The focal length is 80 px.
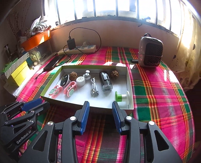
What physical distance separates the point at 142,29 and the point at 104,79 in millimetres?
451

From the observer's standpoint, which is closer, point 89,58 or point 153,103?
point 153,103

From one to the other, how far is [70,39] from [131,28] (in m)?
0.397

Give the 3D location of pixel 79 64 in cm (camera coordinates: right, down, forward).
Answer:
(-8.9, -8.9, 32.5)

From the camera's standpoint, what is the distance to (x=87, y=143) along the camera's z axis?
121 mm

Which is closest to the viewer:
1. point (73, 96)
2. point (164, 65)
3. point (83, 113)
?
point (83, 113)

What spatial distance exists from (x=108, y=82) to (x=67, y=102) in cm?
11.9

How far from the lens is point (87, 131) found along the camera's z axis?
14.1 cm

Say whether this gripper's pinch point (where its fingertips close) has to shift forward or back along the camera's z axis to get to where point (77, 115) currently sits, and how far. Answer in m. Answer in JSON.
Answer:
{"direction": "back", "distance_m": 0.046}

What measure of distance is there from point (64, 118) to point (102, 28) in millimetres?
517

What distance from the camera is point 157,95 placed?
0.189 m

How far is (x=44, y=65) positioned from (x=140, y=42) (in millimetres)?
524

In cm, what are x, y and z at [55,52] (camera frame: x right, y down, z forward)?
(-38.4, -27.1, 53.9)

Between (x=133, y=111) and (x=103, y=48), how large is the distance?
1.363ft

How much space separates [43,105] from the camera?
0.119 meters

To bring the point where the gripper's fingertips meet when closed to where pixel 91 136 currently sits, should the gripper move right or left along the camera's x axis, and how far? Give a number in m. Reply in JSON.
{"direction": "left", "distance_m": 0.019}

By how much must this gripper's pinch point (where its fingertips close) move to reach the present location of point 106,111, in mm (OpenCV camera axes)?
(12, 21, 24)

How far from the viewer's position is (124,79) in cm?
23.9

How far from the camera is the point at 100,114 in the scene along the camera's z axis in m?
0.167

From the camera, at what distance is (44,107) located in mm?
119

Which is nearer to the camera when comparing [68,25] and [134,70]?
[134,70]

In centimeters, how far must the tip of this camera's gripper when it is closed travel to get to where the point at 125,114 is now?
5.3

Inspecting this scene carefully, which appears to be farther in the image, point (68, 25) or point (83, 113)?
point (68, 25)

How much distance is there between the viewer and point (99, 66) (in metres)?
0.247

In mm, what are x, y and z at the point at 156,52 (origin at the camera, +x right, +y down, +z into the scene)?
(222, -125, 227)

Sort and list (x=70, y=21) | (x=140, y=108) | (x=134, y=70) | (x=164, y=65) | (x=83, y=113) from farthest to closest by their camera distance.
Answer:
(x=70, y=21) → (x=164, y=65) → (x=134, y=70) → (x=140, y=108) → (x=83, y=113)

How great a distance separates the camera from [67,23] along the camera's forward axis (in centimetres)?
38.9
